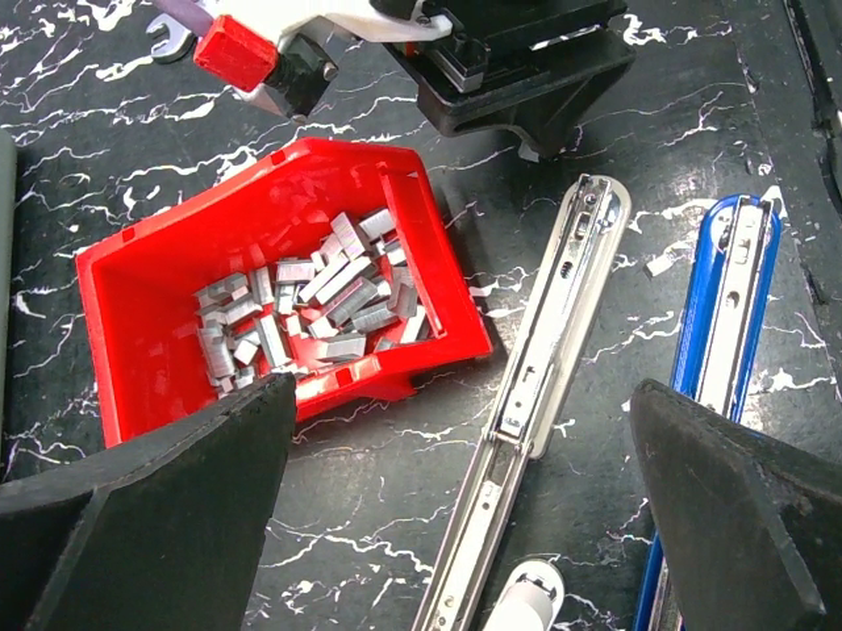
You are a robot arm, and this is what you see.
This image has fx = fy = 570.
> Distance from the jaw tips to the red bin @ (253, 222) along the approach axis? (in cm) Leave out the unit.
15.2
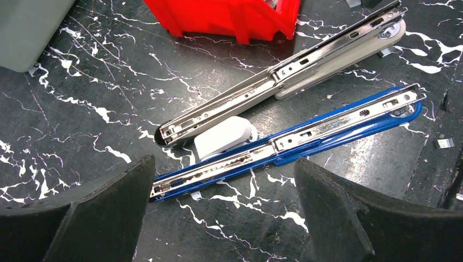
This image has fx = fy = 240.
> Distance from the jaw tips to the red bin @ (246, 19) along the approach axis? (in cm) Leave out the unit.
16.4
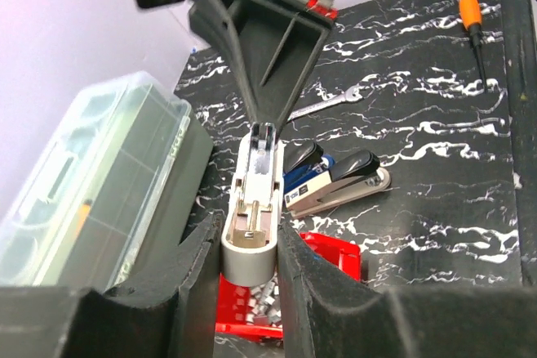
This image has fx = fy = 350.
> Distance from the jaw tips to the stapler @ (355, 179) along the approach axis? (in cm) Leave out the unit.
23.2
